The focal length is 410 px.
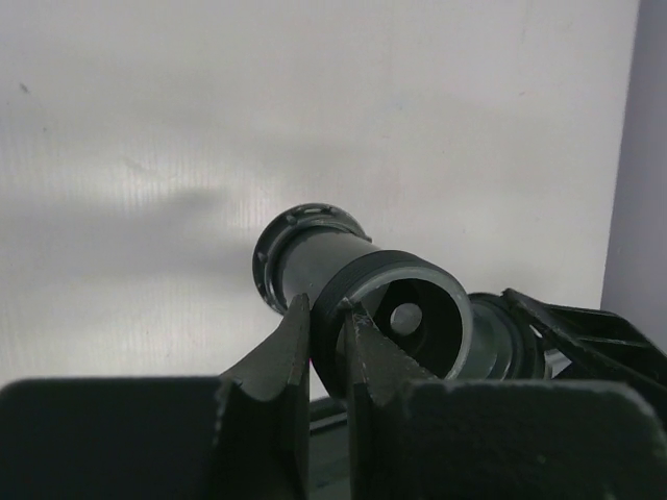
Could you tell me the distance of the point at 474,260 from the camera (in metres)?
0.515

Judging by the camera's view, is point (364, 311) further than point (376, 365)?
Yes

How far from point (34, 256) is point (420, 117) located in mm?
368

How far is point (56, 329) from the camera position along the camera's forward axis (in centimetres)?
28.9

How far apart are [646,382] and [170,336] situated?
0.316 m

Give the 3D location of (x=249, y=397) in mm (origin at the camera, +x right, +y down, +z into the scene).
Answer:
(-9, 15, 43)

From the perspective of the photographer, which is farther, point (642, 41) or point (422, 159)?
point (642, 41)

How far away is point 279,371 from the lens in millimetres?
81

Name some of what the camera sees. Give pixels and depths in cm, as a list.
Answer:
- dark grey fitting [323, 256]: 15.3 cm

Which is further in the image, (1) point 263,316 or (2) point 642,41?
(2) point 642,41

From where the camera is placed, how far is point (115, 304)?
307 millimetres

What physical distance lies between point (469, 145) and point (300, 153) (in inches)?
8.79

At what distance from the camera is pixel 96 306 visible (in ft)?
0.985

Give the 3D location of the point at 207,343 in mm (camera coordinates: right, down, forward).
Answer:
(-110, 74, 350)

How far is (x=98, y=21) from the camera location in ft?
0.905

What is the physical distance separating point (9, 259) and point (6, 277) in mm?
12

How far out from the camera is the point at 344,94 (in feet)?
1.259

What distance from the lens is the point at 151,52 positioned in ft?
0.969
